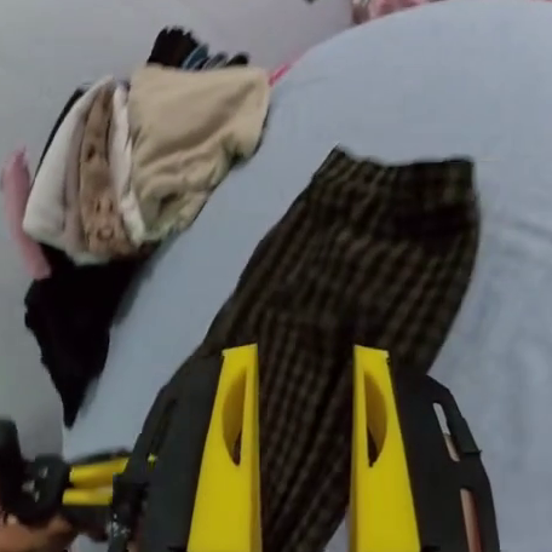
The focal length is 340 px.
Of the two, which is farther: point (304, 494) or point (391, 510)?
point (304, 494)

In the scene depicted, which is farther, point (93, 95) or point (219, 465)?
point (93, 95)

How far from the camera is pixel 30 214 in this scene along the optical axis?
1.883 feet

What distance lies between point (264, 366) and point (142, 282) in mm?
537

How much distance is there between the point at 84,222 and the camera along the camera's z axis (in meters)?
0.618

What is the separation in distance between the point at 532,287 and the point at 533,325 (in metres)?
0.030

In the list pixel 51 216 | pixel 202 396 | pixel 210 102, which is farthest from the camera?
pixel 210 102

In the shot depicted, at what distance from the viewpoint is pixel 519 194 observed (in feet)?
0.806

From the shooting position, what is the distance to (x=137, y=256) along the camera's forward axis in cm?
79.9

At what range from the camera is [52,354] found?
2.137ft

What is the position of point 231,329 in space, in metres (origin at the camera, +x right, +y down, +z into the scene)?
(-0.047, 0.056, 0.354)

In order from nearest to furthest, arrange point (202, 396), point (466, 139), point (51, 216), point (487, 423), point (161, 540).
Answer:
1. point (161, 540)
2. point (202, 396)
3. point (487, 423)
4. point (466, 139)
5. point (51, 216)

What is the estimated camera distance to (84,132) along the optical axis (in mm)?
616

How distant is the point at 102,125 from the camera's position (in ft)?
2.075

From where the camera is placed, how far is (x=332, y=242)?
32.4 cm

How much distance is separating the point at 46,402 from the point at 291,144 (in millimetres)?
1236

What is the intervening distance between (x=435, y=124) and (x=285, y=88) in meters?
0.573

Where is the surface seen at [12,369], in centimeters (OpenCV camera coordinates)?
(-96.8, 27.2, 99.2)

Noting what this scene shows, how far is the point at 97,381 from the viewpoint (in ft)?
2.212

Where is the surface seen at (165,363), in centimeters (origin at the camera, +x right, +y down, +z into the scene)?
(-17.0, 12.6, 48.6)

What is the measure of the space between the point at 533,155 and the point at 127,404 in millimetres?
642

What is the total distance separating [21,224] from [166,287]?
39.3cm
